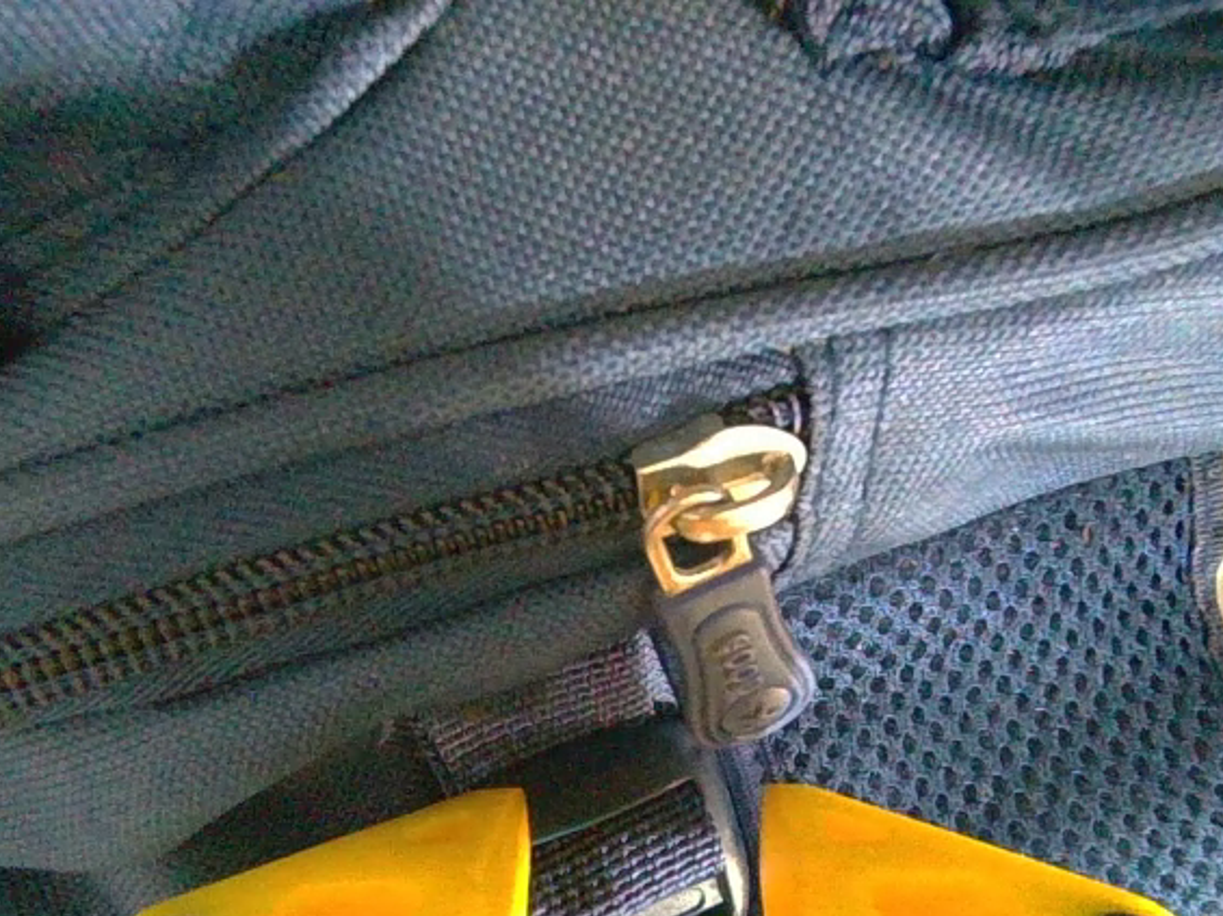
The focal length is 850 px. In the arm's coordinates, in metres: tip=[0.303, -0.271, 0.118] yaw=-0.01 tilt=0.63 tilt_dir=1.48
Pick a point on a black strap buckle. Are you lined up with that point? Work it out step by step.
Black strap buckle: at (620, 845)
Going straight down, the gripper lands at: (641, 840)
Gap right in the image ~ -0.002 m
Gap up in the image ~ 0.000 m
Image right, in the arm's axes = (cos(yaw), sin(yaw)) = (cos(-0.01), sin(-0.01)) = (1.000, -0.010)
Image up, in the arm's axes = (-sin(yaw), cos(yaw)) = (0.010, 1.000)
Move = gap right * image right + gap up * image up = -0.002 * (1.000, -0.010) + 0.000 * (0.010, 1.000) = (-0.002, 0.000) m
Goal = tip + move = (0.303, -0.271) + (-0.002, 0.000) = (0.301, -0.271) m
Distance to move = sqrt((-0.002)**2 + 0.000**2) = 0.002 m
Lined up (within 0.02 m)? 0.002 < 0.02, so yes
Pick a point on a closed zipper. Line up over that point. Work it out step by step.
Closed zipper: at (273, 596)
Going straight down, the gripper lands at: (641, 840)
Gap right in the image ~ -0.034 m
Gap up in the image ~ 0.025 m
Image right, in the arm's axes = (cos(yaw), sin(yaw)) = (cos(-0.01), sin(-0.01)) = (1.000, -0.010)
Image up, in the arm's axes = (-sin(yaw), cos(yaw)) = (0.010, 1.000)
Move = gap right * image right + gap up * image up = -0.034 * (1.000, -0.010) + 0.025 * (0.010, 1.000) = (-0.034, 0.025) m
Goal = tip + move = (0.303, -0.271) + (-0.034, 0.025) = (0.269, -0.246) m
Distance to move = sqrt((-0.034)**2 + 0.025**2) = 0.042 m
Lined up before moving (within 0.02 m)? 0.042 >= 0.02, so no
